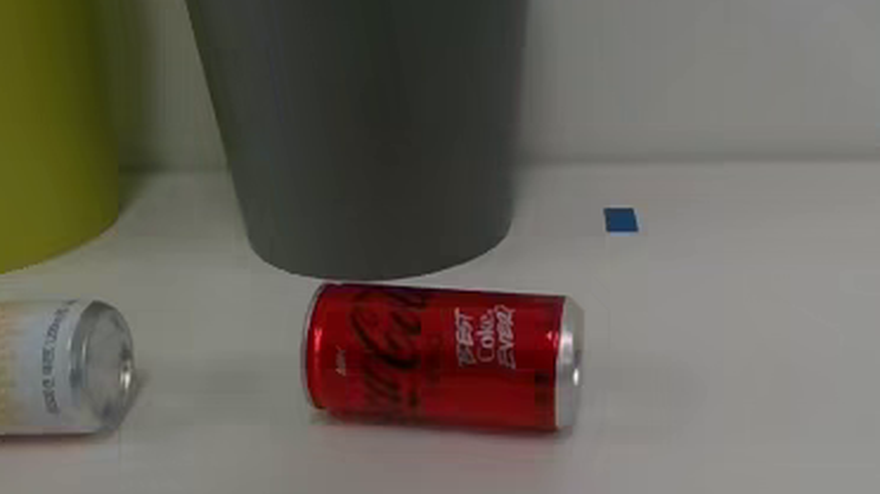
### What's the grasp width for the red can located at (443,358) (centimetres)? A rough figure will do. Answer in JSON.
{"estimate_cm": 5}

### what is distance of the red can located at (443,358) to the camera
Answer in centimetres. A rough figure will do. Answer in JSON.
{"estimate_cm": 35}

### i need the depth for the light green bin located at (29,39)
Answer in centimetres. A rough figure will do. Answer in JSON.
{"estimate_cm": 48}

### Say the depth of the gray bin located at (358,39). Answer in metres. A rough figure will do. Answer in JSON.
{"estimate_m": 0.44}

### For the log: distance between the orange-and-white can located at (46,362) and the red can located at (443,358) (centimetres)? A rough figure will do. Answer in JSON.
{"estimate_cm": 15}

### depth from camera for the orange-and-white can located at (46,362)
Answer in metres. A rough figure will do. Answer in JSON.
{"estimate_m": 0.34}

